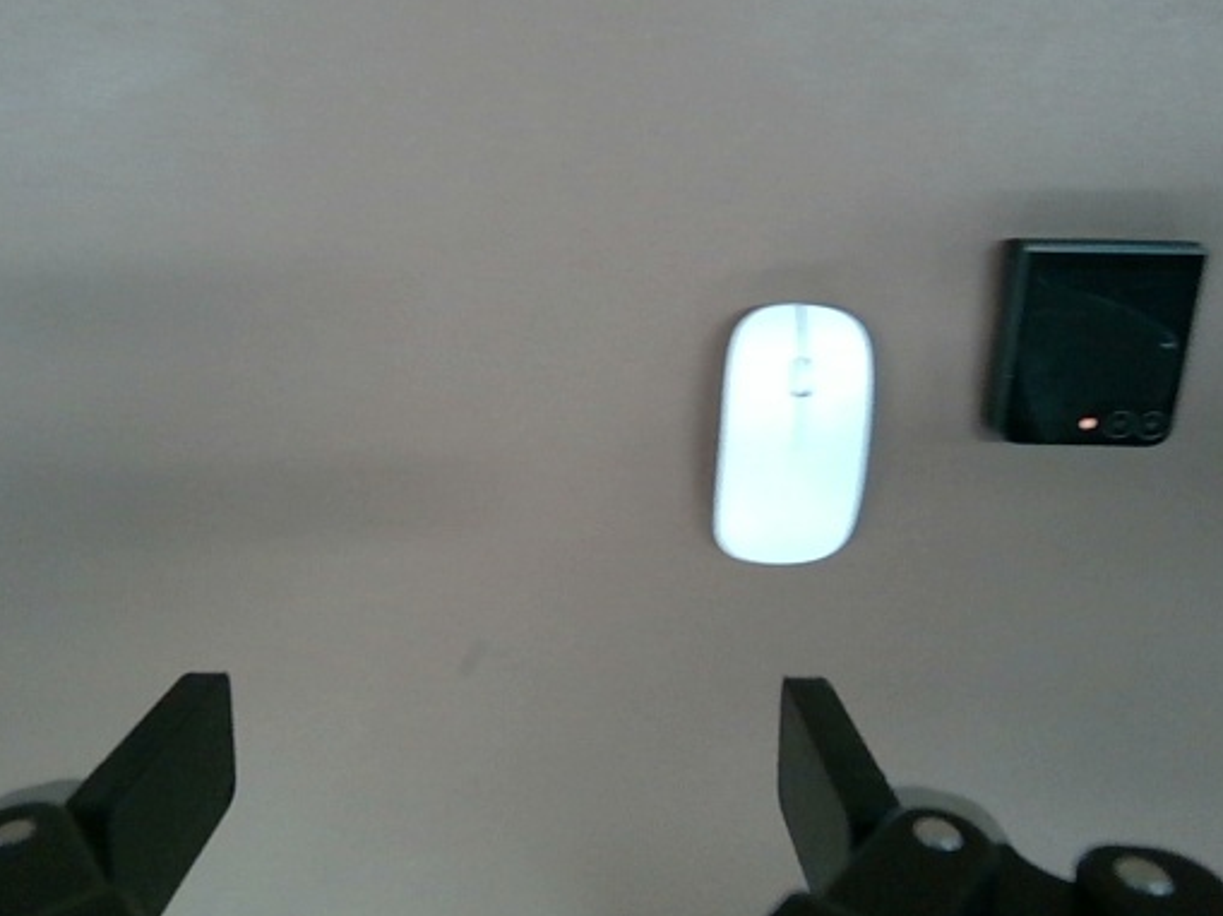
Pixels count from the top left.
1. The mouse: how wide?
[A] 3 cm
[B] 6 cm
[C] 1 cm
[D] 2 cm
[B] 6 cm
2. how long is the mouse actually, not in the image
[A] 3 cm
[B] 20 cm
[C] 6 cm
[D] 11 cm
[D] 11 cm
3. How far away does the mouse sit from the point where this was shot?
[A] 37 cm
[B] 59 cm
[A] 37 cm
